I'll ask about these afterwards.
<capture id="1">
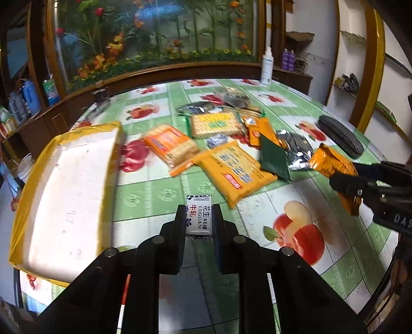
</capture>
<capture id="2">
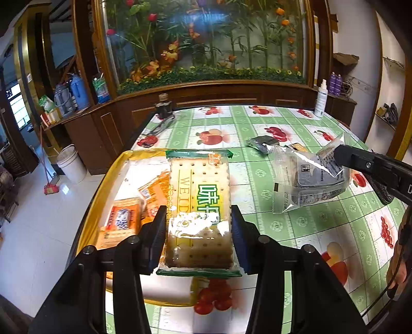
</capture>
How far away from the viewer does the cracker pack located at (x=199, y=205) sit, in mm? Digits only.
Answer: 109
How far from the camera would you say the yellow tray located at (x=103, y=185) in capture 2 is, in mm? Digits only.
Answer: 268
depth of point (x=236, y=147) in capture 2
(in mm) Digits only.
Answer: 398
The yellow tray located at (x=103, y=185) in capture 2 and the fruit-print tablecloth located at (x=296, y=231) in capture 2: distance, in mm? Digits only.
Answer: 358
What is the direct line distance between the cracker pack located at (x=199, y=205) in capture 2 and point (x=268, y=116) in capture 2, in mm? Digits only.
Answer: 538
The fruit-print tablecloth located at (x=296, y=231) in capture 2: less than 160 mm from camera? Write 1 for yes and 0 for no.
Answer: 0
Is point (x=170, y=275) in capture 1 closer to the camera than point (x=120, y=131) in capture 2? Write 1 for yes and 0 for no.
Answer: 1
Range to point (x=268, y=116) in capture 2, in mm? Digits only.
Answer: 525
